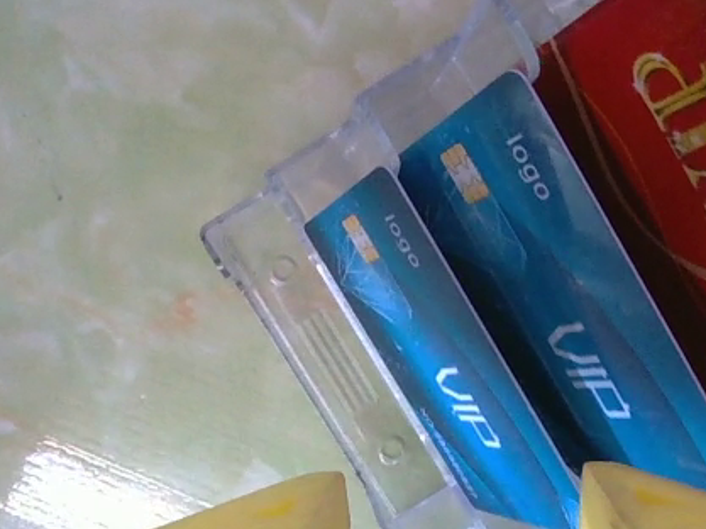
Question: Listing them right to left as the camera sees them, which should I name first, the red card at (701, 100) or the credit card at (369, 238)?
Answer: the red card

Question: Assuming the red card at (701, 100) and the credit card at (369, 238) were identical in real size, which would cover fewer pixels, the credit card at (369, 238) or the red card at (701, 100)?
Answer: the credit card

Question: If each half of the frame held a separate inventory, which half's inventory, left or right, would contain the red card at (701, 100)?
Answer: right

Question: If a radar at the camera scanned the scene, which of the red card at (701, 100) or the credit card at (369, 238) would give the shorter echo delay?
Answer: the red card

